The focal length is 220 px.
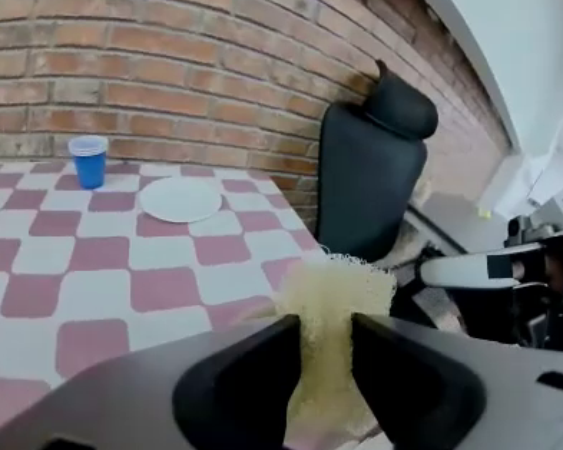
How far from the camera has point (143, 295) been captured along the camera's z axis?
0.259 metres

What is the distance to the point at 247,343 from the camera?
0.077 m

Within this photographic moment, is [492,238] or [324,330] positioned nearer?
[324,330]

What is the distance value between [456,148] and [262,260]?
4.395 ft

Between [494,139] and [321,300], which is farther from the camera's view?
[494,139]

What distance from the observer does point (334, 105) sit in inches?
18.44

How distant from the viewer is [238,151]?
0.581 m

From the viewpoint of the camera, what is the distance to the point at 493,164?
141.0cm

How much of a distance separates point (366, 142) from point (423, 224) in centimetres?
47.8

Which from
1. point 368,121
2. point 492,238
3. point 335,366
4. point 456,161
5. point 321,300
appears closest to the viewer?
point 335,366

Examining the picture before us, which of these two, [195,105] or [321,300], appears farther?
[195,105]

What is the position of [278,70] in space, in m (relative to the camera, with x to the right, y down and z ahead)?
(-0.022, -0.385, 0.478)

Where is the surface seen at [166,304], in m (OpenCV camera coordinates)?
(-0.146, 0.099, 0.260)

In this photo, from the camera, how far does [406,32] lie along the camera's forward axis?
479 millimetres

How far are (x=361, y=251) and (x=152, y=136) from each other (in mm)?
727

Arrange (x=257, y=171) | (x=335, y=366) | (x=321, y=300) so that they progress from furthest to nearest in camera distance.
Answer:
(x=257, y=171) > (x=321, y=300) > (x=335, y=366)

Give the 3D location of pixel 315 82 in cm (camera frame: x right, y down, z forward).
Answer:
(8.1, -39.6, 52.6)

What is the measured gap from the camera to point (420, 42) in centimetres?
51.2

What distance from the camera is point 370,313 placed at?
5.06 inches

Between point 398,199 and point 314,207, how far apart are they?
327 mm

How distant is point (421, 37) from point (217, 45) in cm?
68.7

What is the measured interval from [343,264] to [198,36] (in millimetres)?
537

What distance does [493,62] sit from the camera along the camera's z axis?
0.485 metres
